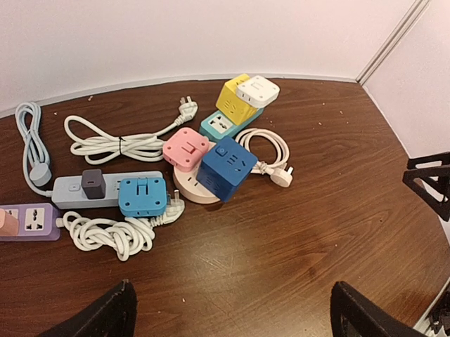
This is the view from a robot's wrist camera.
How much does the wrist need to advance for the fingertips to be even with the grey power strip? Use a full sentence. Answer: The remaining forward travel before the fingers are even with the grey power strip is 7.2 inches.
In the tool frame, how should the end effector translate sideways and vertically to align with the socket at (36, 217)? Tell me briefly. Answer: It's 11.1 inches left and 2.9 inches down.
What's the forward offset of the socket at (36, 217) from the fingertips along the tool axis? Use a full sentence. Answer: Only counting the approach direction, the socket at (36, 217) is forward of the fingertip plane by 5.6 inches.
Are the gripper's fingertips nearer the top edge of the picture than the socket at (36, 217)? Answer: No.
